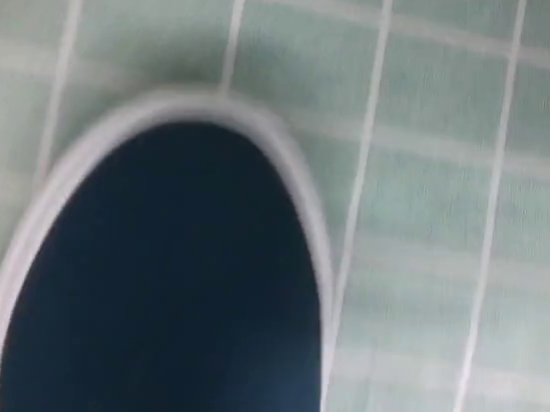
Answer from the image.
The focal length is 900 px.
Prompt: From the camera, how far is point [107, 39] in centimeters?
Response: 28.3

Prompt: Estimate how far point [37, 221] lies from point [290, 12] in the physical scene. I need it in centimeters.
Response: 10.4

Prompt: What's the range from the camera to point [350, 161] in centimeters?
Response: 29.8

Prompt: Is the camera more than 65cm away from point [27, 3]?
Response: No

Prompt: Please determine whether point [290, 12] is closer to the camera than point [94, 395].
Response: No

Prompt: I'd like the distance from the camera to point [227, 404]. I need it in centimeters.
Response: 23.2

